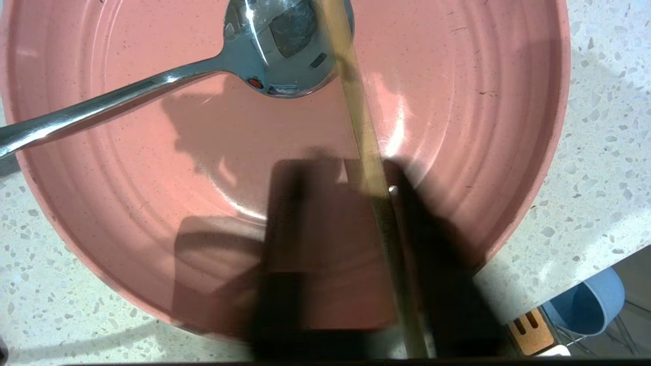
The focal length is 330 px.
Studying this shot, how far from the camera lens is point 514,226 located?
4.35 inches

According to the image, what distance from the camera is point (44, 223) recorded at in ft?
0.488

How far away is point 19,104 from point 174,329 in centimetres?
10.7

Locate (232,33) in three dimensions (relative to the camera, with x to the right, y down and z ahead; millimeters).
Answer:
(-35, -61, 131)

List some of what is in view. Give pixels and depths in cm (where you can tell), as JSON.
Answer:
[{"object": "spoon", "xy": [254, 56], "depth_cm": 13.1}, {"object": "chopstick", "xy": [356, 96]}, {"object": "pink plate", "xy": [457, 102], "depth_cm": 13.3}]

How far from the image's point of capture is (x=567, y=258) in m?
0.136

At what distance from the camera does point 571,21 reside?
0.133 meters

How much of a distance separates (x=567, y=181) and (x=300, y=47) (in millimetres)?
123

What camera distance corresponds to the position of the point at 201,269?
0.137m

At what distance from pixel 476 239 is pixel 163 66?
0.467ft

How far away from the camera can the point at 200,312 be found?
0.125m

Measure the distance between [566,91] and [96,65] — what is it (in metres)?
0.179

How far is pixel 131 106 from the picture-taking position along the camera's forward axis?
13.9 cm

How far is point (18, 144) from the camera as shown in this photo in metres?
0.118

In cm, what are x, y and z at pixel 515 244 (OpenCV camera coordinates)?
(8.2, 2.5, 13.8)
